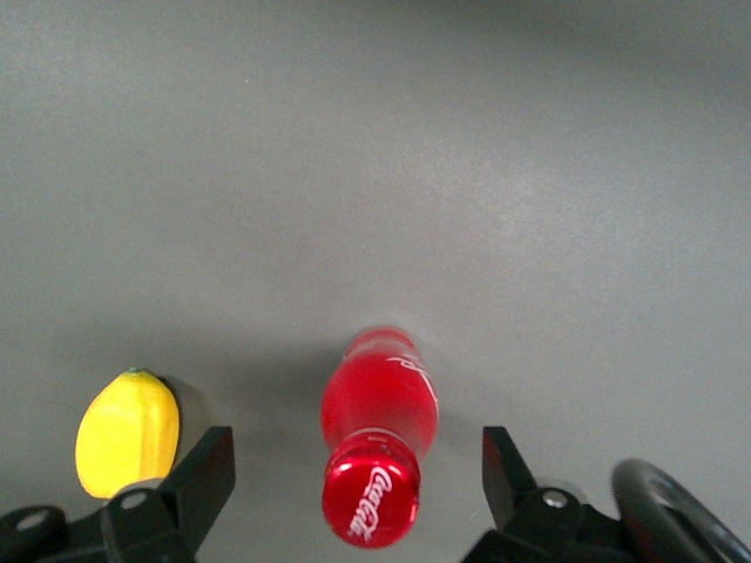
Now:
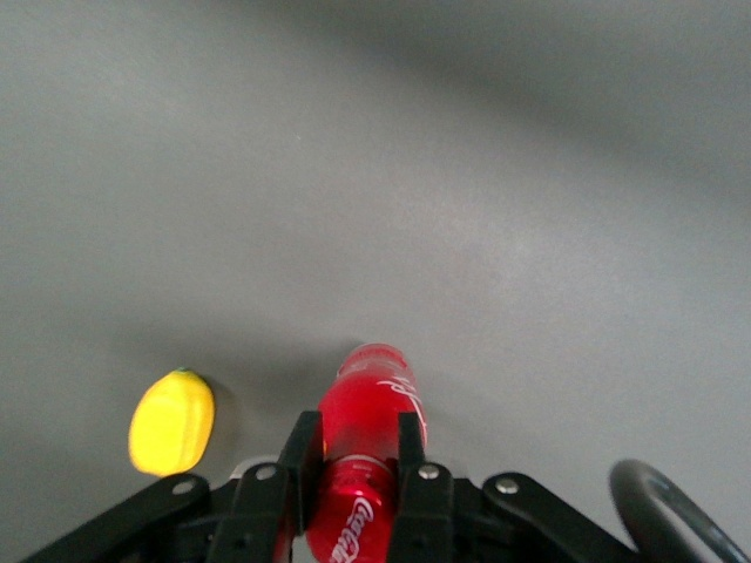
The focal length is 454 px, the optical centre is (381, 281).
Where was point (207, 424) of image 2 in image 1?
[170, 431]
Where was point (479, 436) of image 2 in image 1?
[495, 413]
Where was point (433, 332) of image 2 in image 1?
[429, 296]
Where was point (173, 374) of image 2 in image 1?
[123, 377]
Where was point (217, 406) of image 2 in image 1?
[183, 410]
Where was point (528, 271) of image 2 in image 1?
[534, 212]
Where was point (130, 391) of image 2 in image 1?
[79, 402]
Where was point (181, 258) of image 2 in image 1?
[122, 239]
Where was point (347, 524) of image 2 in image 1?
moved
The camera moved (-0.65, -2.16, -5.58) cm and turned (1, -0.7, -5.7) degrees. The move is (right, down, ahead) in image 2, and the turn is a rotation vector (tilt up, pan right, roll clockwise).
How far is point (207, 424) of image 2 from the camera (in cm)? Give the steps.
In image 1: (170, 431)
Lens distortion: small
Without the rotation = (170, 431) rotated by (-1, 0.7, 5.7) degrees = (161, 417)
Parallax in x = 161 - 207 = -46 px
Pixels from centre = 161 - 381 = -220 px
Depth = (focal length * move right - pixels from centre * move ahead) / parallax = (454 * (-0.65) - (-220) * (-5.58)) / (-46) = (-295.1 - 1227.6) / (-46) = -1522.7 / (-46) = 33.1 cm
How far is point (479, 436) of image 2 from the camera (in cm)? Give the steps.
In image 1: (495, 413)
Lens distortion: small
Without the rotation = (495, 413) rotated by (-1, 0.7, 5.7) degrees = (487, 433)
Parallax in x = 487 - 479 = 8 px, too small to triangulate
Depth ≈ 35.0 cm
